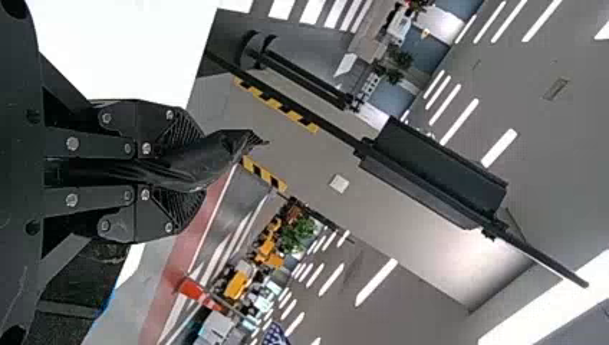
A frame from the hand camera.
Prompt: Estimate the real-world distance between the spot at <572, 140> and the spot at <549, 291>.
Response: roughly 1.42 m

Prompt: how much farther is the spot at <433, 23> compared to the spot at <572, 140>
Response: roughly 7.14 m

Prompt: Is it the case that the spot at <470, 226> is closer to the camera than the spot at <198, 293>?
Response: yes

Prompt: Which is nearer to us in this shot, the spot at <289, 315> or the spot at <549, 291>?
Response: the spot at <549, 291>

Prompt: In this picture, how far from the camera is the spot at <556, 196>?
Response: roughly 2.43 m

